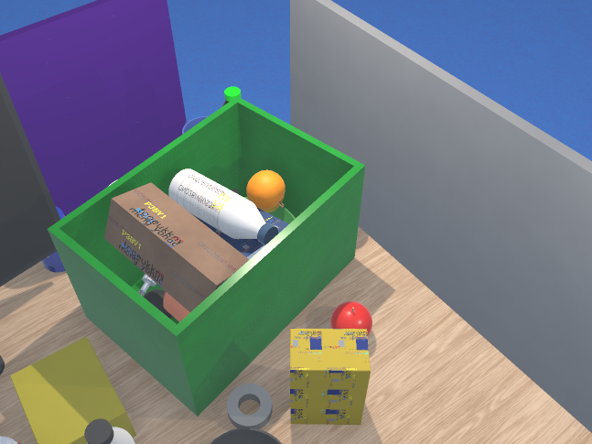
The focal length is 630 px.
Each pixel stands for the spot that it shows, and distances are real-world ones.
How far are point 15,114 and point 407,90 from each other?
0.597 meters

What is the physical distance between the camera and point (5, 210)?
88.5 cm

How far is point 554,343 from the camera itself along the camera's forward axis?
1042mm

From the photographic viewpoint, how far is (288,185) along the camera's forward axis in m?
1.082

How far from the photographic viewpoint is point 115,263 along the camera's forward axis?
39.00 inches

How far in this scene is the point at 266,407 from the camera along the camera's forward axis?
0.899 meters

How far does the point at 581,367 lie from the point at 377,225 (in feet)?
1.515

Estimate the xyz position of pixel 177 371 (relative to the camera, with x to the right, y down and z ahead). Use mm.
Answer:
(-158, 198, 836)

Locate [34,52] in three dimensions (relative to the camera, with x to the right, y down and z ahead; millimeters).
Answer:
(-530, -343, 1257)

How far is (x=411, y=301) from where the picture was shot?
1043 millimetres

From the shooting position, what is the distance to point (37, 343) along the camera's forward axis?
3.232 feet

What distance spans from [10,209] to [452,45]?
2319mm

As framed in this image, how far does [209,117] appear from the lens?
1.010 m

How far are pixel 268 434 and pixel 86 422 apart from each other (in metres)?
0.242

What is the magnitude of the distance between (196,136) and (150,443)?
462mm

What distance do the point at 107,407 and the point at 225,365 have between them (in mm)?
169

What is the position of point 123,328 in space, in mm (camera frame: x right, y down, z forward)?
(-245, 151, 892)

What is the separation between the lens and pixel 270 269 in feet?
2.811
